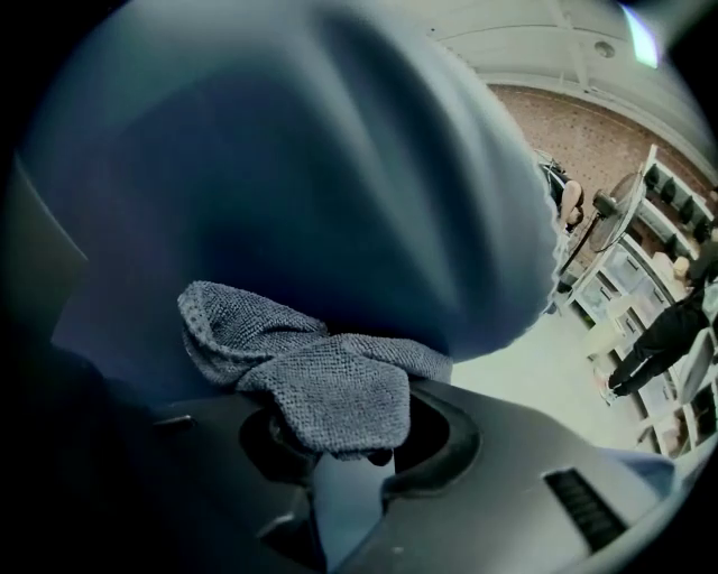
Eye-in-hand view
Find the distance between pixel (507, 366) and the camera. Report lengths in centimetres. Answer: 74.9
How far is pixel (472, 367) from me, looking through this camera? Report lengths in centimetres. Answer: 74.4
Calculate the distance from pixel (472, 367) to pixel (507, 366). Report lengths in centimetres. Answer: 26.3
